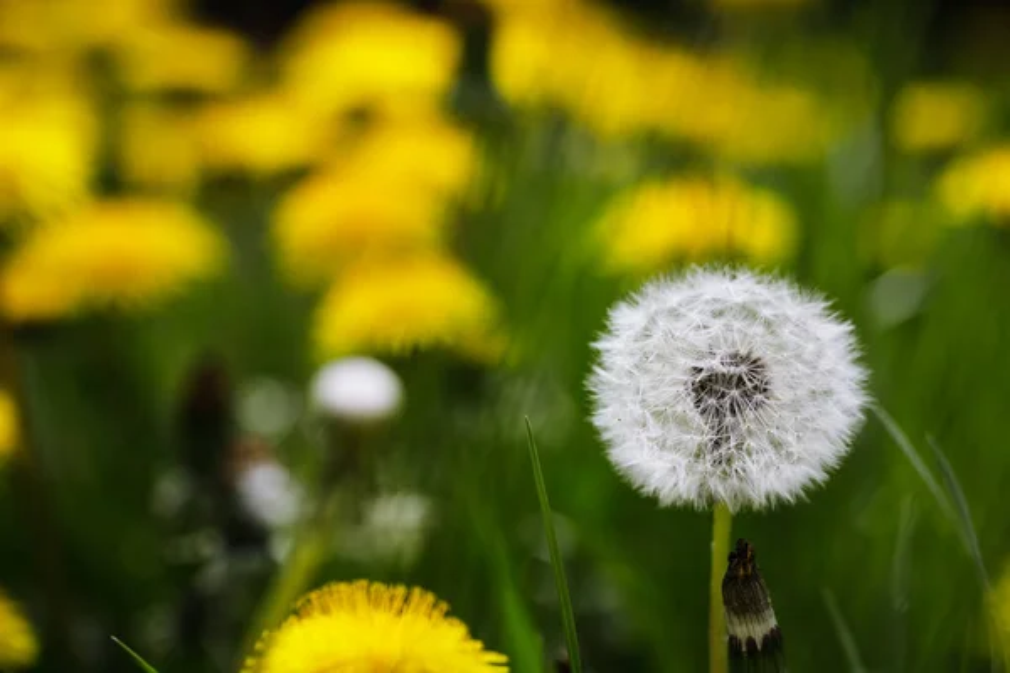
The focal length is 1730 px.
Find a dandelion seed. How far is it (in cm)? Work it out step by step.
Position in the image: (728, 391)
Endpoints: (590, 384), (862, 394)
Apparent span = √((862 - 590)² + (394 - 384)²) = 272 px
Actual span ≈ 4.0 cm
Distance from the camera = focal length × actual span / apparent span = 1730 × 4.0 / 272 = 25.4 cm
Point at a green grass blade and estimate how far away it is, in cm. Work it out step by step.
Position in the image: (962, 512)
Endpoints: (931, 438), (988, 589)
Apparent span = √((988 - 931)² + (589 - 438)²) = 161 px
Actual span ≈ 2.4 cm
Distance from the camera = focal length × actual span / apparent span = 1730 × 2.4 / 161 = 25.8 cm
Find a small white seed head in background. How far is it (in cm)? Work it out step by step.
Position in the image: (357, 391)
Endpoints: (312, 387), (403, 394)
Apparent span = √((403 - 312)² + (394 - 387)²) = 91 px
Actual span ≈ 1.8 cm
Distance from the camera = focal length × actual span / apparent span = 1730 × 1.8 / 91 = 34.2 cm
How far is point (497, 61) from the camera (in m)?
0.442
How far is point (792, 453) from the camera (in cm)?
24.9
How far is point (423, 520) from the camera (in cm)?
36.5
